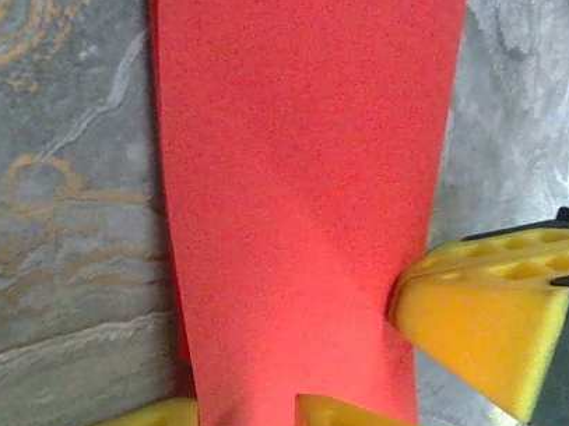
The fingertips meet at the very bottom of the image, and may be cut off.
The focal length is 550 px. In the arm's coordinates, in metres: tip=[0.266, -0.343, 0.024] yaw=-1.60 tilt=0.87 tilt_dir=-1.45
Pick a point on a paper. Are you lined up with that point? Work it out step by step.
Paper: pixel (302, 134)
Where the gripper would land if lowered vertically: (211, 404)
Error right in the picture ≈ 0.025 m
Error up in the picture ≈ 0.046 m
Picture right, in the arm's axes = (cos(yaw), sin(yaw)) = (cos(-1.60), sin(-1.60)) = (-0.029, -1.000)
Picture up, in the arm's axes = (-sin(yaw), cos(yaw)) = (1.000, -0.029)
Move = error right * picture right + error up * picture up = 0.025 * (-0.029, -1.000) + 0.046 * (1.000, -0.029) = (0.045, -0.026) m
Goal = tip + move = (0.266, -0.343) + (0.045, -0.026) = (0.311, -0.369) m
Length of the move = sqrt(0.045^2 + (-0.026)^2) = 0.052 m
Lined up (within 0.02 m)? 0.052 >= 0.02, so no
